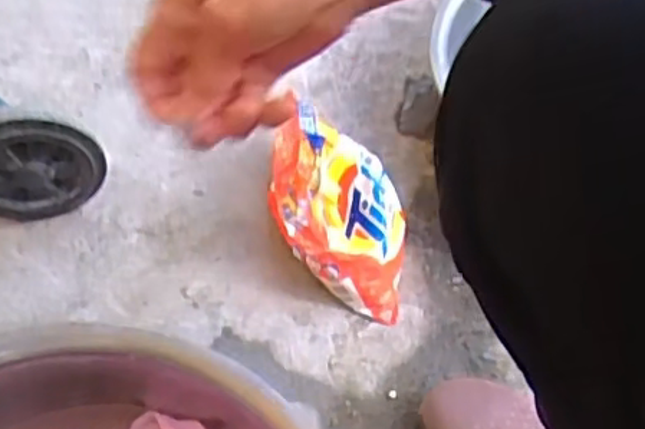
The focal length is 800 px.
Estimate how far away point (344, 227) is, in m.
0.707
